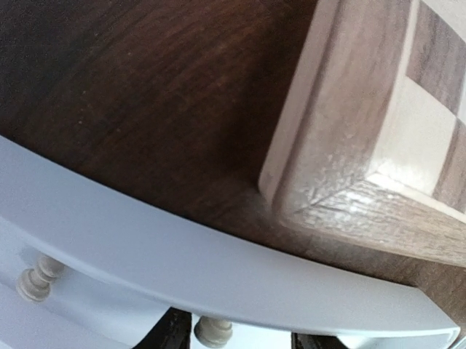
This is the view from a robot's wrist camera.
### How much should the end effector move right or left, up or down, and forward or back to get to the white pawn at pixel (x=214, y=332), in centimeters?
left: 1, down: 1 and back: 1

